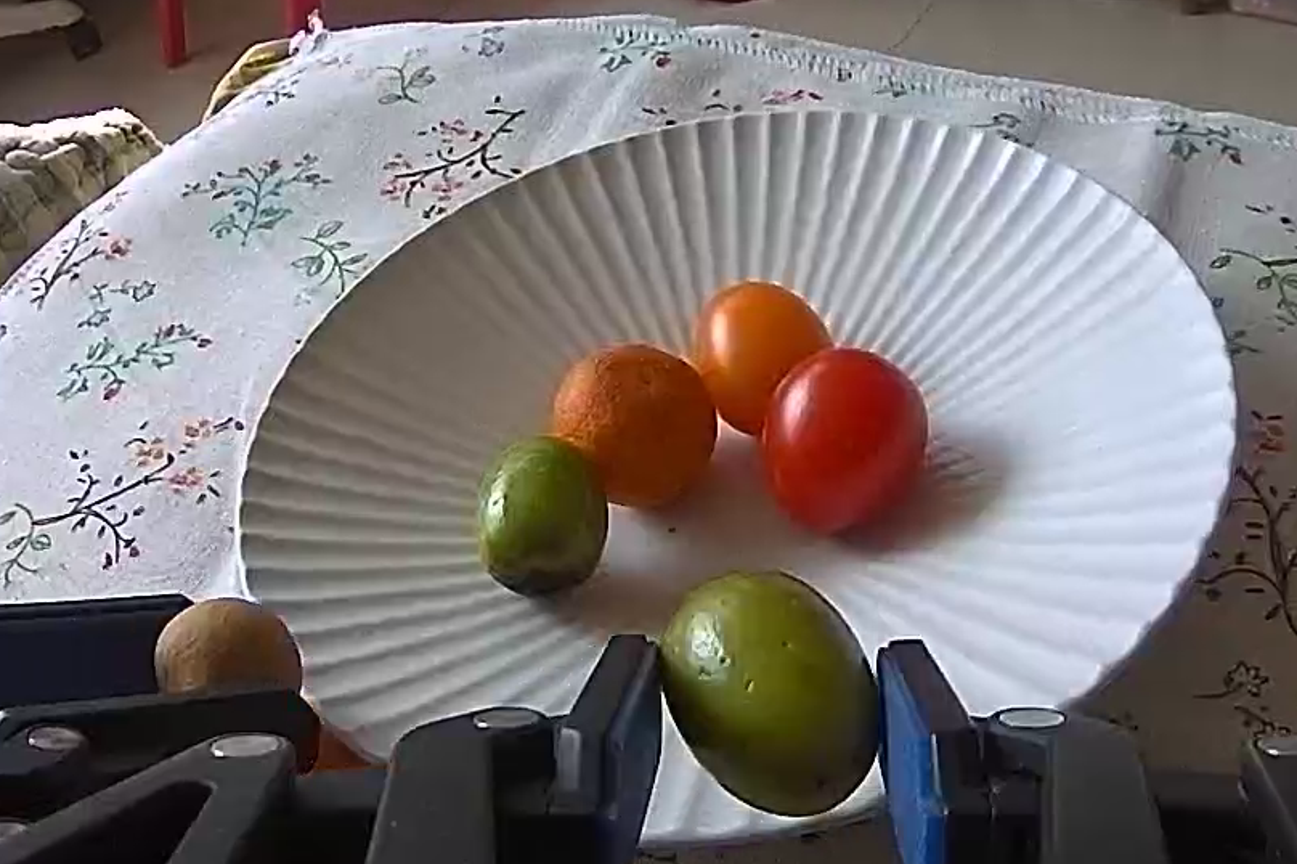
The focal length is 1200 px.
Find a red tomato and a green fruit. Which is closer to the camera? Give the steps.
Red tomato: at (841, 439), depth ~ 23.9 cm
Green fruit: at (771, 686), depth ~ 12.9 cm
Comparison: 12.9 < 23.9
Closer: green fruit
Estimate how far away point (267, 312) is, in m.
0.350
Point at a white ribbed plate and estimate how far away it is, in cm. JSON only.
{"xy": [1057, 338], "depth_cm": 26.1}
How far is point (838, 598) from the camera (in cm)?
23.7
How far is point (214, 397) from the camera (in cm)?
32.4
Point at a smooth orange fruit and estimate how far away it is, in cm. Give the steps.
Pixel: (636, 410)
Opposite edges: (588, 356), (692, 485)
Size in pixels = sqrt((692 - 588)**2 + (485 - 356)**2) = 166 px
Real size ~ 3.6 cm
Distance from the camera = focal length * real size / size in pixels = 1200 * 3.6 / 166 = 26.0 cm
